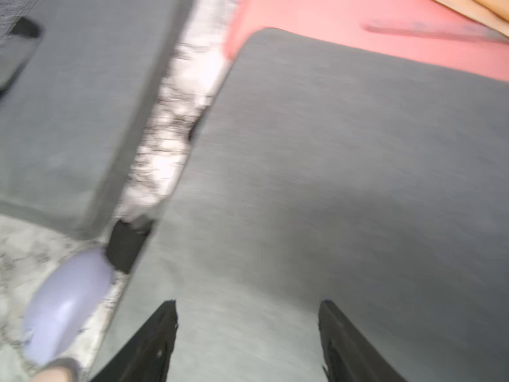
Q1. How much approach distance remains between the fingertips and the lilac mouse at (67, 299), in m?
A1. Approximately 0.085 metres.

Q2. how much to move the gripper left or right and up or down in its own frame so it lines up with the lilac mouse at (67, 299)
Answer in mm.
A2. To center the lilac mouse at (67, 299) on the tool axis, the gripper moves 181 millimetres to the left and 93 millimetres down.

